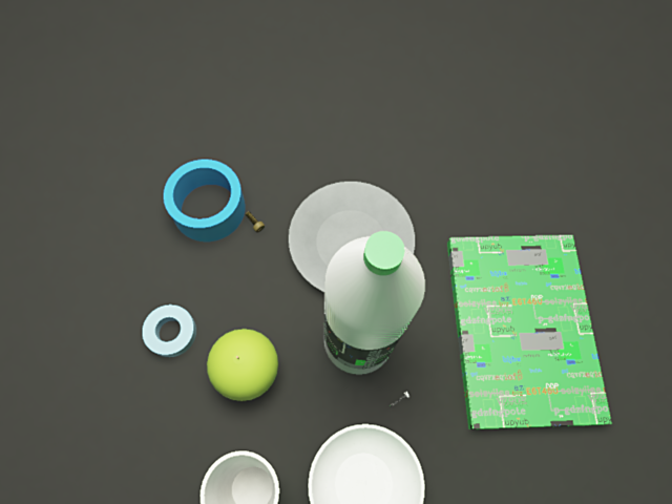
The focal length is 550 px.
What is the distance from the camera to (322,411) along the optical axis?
0.67 meters

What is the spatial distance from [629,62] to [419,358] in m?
0.59

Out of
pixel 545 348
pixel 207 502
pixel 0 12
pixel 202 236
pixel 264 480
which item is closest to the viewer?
pixel 207 502

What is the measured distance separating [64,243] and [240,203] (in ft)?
0.80

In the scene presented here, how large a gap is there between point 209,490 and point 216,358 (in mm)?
138

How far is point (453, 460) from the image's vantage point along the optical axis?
650 mm

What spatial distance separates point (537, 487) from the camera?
25.27 inches

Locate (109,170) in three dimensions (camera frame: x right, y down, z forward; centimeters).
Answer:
(-32.1, -11.5, 77.9)

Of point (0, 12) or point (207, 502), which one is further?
point (0, 12)

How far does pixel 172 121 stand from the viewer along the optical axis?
2.662 ft

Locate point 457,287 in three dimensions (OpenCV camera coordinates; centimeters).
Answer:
(15.6, 4.5, 70.8)

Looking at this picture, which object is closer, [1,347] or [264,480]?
[264,480]

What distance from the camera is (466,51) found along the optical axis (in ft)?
2.86

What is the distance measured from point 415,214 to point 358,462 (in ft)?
1.09

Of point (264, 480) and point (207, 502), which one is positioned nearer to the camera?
point (207, 502)

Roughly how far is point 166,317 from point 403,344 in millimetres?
300

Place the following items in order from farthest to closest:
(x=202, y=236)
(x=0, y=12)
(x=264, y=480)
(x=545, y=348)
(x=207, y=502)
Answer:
(x=0, y=12)
(x=202, y=236)
(x=545, y=348)
(x=264, y=480)
(x=207, y=502)

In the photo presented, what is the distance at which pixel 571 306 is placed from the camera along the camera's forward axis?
70.3cm

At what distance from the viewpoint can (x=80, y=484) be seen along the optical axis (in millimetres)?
631

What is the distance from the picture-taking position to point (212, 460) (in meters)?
0.64

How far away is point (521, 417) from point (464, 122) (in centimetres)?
42.7

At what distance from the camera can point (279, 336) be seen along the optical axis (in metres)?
0.70

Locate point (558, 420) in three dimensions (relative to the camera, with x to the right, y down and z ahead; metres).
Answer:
(0.263, 0.200, 0.651)
